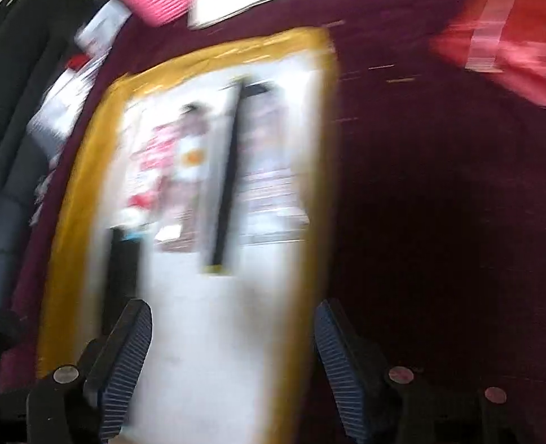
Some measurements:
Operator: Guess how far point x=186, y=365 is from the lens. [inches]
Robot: approx. 7.8 in
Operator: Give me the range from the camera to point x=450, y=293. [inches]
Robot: approx. 6.2 in
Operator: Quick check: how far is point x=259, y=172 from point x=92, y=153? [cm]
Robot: approx. 14.4 cm
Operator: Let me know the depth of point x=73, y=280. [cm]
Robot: approx. 23.2 cm
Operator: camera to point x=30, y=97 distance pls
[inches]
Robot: approx. 35.6 in
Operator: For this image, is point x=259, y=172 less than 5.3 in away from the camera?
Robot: no
